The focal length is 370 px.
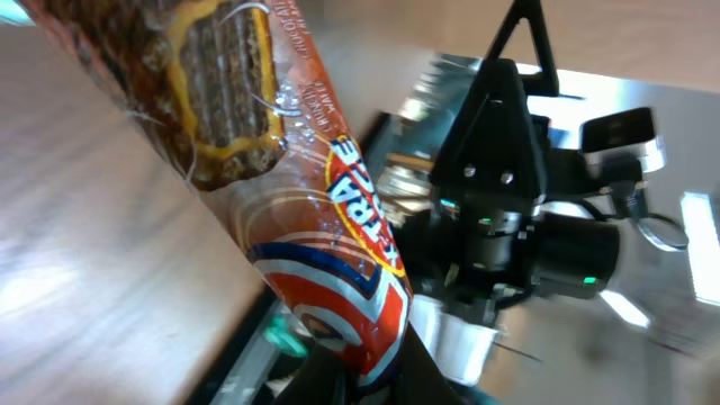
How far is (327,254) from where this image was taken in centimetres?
6.6

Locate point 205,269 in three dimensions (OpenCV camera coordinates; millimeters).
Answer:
(-120, 51, 278)

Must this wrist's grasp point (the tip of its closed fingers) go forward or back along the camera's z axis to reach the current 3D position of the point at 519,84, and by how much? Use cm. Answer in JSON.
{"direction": "forward", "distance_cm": 8.8}

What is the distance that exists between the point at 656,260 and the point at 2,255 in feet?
13.222

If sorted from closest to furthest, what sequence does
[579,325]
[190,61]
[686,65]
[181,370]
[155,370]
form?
[190,61]
[155,370]
[181,370]
[686,65]
[579,325]

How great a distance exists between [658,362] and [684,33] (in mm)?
3522

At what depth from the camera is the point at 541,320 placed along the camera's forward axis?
3.488m

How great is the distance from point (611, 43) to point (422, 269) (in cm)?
60.7

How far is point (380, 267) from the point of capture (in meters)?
0.070

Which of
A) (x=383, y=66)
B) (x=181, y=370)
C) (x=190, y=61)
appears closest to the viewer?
(x=190, y=61)

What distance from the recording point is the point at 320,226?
0.214ft

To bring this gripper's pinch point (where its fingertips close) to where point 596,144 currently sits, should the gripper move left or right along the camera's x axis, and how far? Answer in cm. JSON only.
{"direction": "right", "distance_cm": 15.2}

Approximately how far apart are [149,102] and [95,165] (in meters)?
0.156

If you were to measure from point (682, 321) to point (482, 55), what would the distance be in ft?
11.253

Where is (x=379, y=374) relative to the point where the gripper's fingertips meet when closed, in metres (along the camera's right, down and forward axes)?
(0.004, 0.000, -0.024)

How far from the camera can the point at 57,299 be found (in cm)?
18.1

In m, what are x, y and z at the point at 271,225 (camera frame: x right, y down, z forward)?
(-0.016, 0.004, 0.064)

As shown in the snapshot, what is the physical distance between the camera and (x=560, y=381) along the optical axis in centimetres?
320.5

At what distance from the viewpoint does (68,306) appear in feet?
0.614

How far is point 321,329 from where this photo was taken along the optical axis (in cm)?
7.0

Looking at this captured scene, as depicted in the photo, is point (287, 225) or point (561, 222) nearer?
point (287, 225)

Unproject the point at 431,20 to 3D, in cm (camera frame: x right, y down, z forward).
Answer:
(12.7, -33.7, 67.4)

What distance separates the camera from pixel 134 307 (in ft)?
0.742

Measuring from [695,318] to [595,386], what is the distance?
3.120 feet

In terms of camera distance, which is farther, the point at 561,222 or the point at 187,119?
the point at 561,222

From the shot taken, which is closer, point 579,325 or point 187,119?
point 187,119

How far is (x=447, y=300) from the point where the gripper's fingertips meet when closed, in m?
0.283
